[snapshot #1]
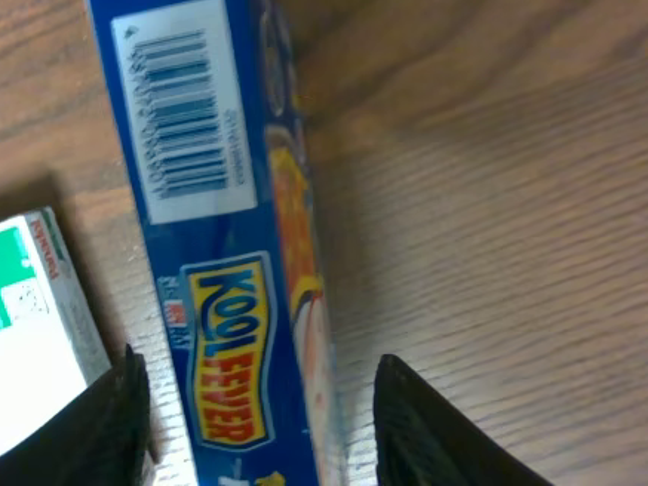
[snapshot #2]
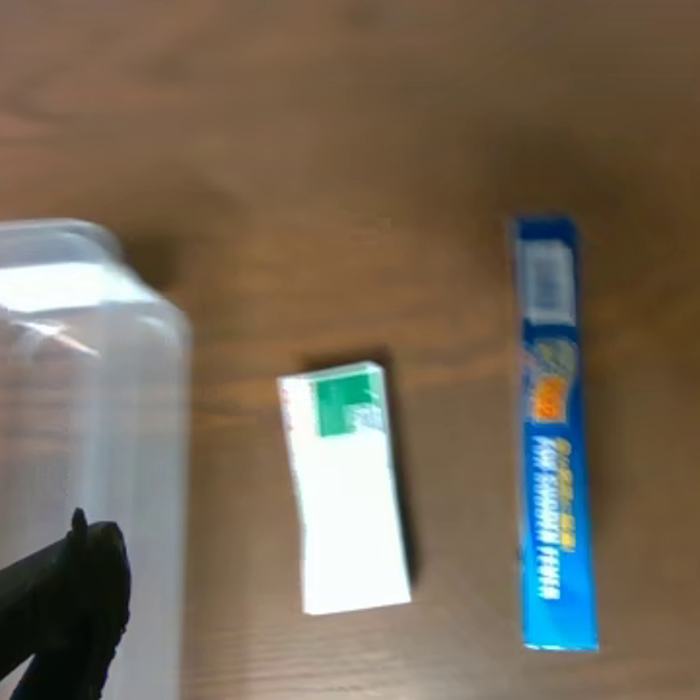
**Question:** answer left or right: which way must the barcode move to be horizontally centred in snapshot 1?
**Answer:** right

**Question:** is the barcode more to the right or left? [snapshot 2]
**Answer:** right

